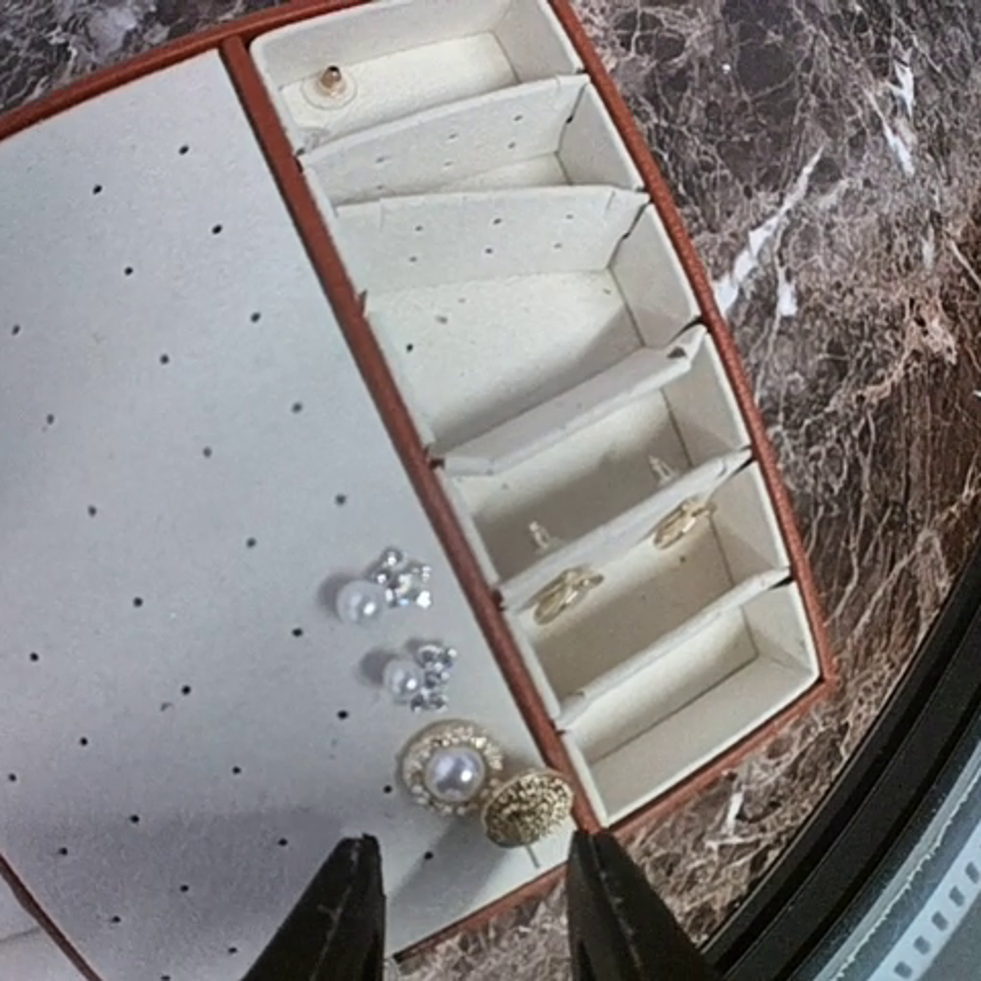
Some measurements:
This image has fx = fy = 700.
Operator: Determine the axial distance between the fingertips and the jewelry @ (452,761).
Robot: 0.015m
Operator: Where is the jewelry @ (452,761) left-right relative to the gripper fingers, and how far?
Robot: left by 0.004m
